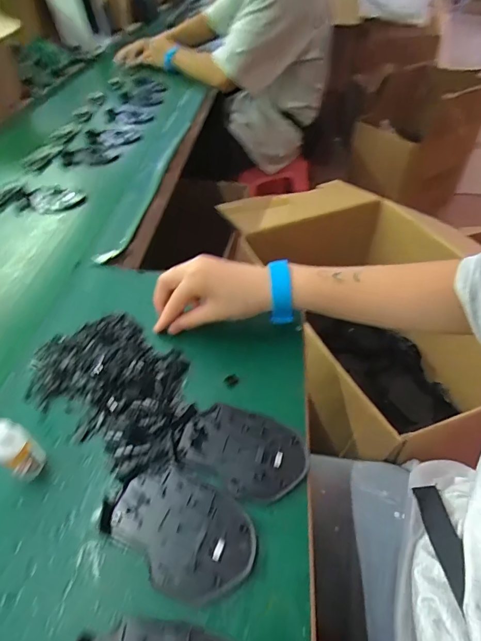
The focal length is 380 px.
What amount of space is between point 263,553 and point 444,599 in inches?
5.82

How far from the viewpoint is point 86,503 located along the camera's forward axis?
0.986ft

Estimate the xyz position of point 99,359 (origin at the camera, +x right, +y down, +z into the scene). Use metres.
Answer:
(-0.141, 0.039, 0.379)

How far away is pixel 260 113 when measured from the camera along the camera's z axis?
1.243 metres

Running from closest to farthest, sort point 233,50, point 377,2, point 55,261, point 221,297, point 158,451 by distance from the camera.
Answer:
point 158,451 → point 221,297 → point 55,261 → point 233,50 → point 377,2

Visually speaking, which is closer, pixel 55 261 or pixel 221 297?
pixel 221 297

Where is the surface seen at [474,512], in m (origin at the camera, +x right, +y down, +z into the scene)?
(0.181, 0.148, 0.293)

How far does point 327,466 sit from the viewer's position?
0.494 metres

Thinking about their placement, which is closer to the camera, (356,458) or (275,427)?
(275,427)

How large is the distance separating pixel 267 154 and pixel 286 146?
8.7cm

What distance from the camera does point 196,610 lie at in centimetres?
25.3

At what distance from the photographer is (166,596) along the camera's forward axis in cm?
25.9

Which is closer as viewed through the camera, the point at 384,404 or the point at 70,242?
the point at 70,242

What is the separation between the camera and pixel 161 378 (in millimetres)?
368

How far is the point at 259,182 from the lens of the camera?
1.426 metres

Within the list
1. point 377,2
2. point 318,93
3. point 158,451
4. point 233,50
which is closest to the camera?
point 158,451

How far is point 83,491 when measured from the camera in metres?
0.308

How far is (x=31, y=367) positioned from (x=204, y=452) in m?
0.205

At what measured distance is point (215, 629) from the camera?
246 mm

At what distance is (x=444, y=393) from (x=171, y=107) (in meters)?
1.050

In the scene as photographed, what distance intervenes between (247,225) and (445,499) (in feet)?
2.300

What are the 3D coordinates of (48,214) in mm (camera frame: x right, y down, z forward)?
(-310, -171, 611)

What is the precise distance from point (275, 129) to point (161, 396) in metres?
1.211
